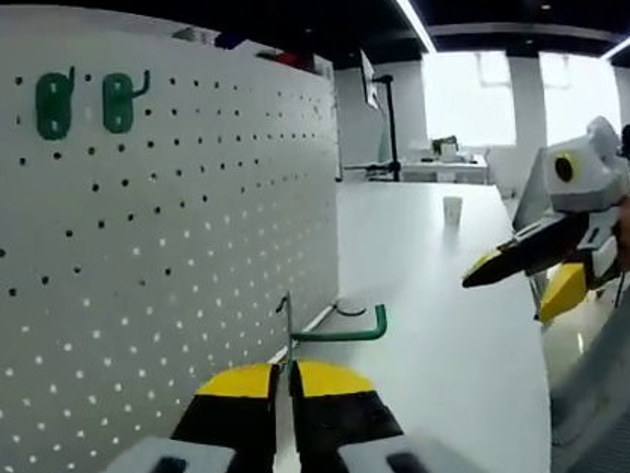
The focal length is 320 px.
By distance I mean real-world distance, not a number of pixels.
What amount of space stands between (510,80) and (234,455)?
6.203 m

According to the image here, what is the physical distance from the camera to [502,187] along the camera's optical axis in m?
4.799

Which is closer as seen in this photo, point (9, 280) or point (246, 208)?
point (9, 280)

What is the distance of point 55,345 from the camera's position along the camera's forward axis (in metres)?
0.154

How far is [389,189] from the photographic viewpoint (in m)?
1.751

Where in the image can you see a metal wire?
[336,335]

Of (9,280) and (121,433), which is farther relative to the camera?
(121,433)

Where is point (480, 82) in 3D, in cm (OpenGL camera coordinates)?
(298.3, 260.6, -458.6)

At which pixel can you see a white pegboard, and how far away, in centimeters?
[95, 282], 18.4 centimeters

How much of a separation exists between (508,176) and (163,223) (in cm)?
575.4

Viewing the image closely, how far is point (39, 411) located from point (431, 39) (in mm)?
5376

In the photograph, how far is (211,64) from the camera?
251 mm

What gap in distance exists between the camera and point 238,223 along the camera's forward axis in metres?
0.313

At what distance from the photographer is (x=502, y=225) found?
0.934 metres

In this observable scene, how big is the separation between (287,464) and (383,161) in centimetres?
208.8

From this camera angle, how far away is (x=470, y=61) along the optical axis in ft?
14.932

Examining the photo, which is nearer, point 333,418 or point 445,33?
point 333,418

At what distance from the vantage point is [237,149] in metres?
0.299

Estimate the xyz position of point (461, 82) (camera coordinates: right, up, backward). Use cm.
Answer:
(265.2, 261.3, -469.2)

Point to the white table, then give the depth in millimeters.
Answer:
(442, 342), 413 millimeters

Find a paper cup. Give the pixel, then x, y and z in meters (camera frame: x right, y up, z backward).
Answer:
[452,208], at (0.449, 0.083, -0.965)
